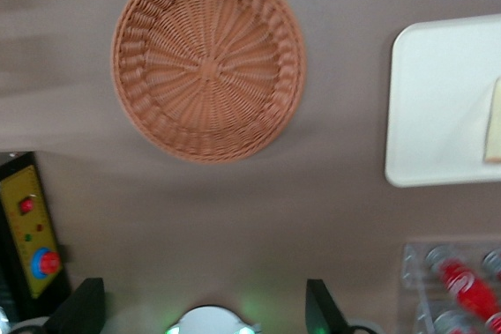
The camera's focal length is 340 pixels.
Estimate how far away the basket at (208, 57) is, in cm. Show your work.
Real span ≈ 28.6 cm
Edges: (112, 61), (304, 61)
Span in pixels = 304 − 112 = 192 px
Depth = focal length × real span / span in pixels = 340 × 28.6 / 192 = 50.6 cm
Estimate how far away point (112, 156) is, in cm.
63.2
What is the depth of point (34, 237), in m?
0.64
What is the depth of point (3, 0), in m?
0.55
